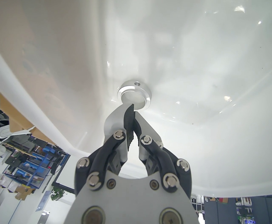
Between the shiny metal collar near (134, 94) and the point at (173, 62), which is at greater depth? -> The shiny metal collar near (134, 94)
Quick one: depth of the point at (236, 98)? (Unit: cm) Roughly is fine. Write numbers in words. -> Twelve centimetres
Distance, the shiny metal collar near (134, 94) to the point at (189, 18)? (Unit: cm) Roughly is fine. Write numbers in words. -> Nine centimetres
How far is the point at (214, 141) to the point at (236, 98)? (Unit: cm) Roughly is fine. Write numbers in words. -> Ten centimetres
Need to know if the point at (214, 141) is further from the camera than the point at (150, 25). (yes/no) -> Yes
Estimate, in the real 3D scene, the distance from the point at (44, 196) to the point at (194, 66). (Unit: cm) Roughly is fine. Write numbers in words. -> Six hundred thirteen centimetres
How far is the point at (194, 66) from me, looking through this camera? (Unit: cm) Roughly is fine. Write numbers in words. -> Eleven centimetres
